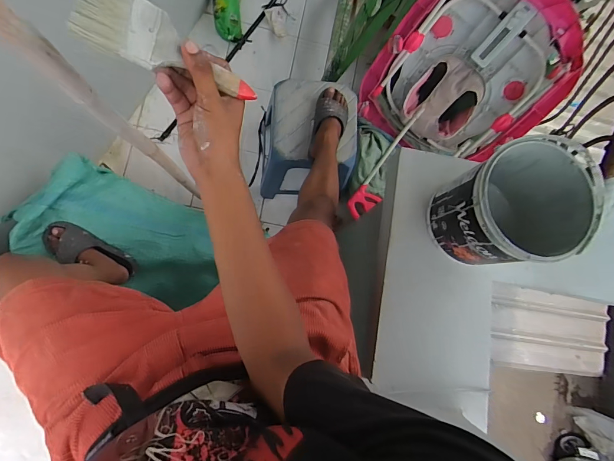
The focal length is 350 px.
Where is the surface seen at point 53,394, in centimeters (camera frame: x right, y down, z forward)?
(-33.5, 21.6, 46.3)

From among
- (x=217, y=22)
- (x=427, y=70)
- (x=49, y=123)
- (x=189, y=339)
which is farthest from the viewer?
(x=217, y=22)

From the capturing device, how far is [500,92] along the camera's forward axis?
1255 millimetres

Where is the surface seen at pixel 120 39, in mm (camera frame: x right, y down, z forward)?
(-162, -165, 307)

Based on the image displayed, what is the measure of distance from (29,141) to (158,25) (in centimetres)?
97.8

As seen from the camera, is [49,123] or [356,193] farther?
[356,193]

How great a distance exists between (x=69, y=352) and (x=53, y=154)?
2.866 feet

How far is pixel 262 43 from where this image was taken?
5.381 ft

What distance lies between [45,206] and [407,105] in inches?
47.73

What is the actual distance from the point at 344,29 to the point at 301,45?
0.310 m

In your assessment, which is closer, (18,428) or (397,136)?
(18,428)

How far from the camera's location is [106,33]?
0.304 m

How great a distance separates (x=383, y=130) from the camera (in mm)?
1380

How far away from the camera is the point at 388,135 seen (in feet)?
4.501

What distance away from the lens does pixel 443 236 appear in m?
0.637

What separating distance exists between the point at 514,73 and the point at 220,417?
136.7 cm

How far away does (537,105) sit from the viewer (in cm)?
120.1

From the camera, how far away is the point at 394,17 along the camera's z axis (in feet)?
3.767

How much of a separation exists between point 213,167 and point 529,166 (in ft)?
1.698

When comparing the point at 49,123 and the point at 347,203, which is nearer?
the point at 49,123

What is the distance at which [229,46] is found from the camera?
5.303ft

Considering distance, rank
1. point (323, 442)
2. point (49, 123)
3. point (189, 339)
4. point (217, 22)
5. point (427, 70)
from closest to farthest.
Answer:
point (323, 442) → point (189, 339) → point (49, 123) → point (427, 70) → point (217, 22)

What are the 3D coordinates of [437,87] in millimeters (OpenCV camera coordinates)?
(488, -536, 1332)
